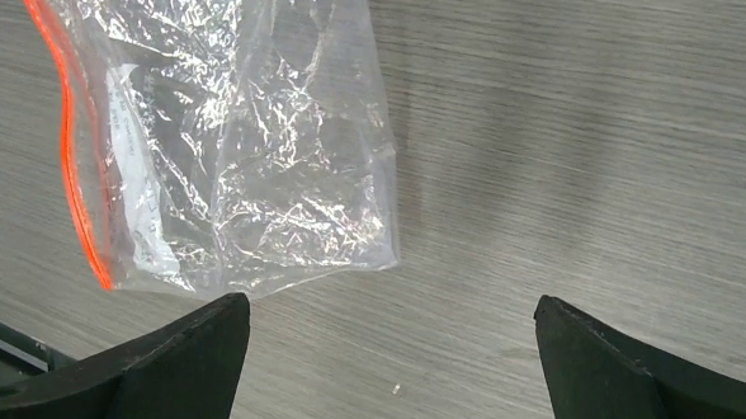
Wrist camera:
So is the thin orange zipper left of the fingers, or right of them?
For the thin orange zipper, it's left.

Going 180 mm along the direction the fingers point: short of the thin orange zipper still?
Yep

